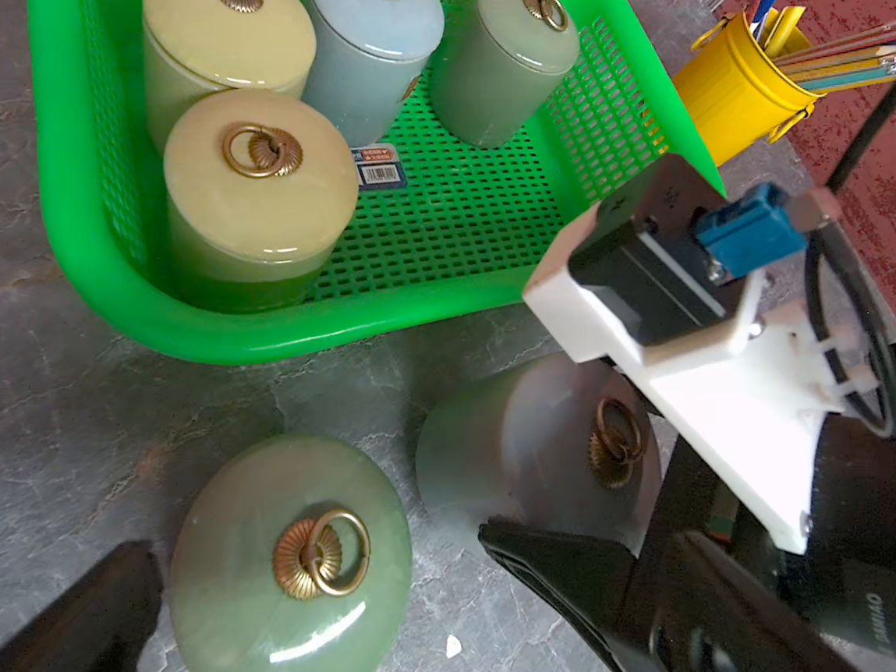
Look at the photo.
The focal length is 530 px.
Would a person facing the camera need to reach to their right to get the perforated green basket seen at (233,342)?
Yes.
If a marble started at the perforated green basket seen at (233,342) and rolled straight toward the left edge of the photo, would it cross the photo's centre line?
No.
